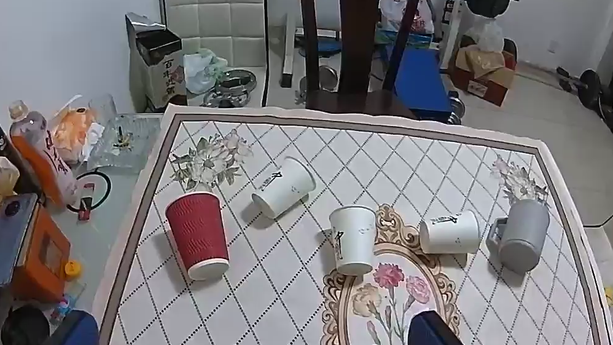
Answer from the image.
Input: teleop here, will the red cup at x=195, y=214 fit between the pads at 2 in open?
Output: no
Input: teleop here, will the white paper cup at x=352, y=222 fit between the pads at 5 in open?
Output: yes
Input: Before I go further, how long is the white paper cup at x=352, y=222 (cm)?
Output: 10.2 cm
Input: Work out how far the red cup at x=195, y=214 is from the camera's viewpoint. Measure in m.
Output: 0.538 m
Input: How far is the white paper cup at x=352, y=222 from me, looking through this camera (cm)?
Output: 53.4 cm
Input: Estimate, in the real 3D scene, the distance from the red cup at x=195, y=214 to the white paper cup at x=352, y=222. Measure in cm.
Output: 22.7 cm
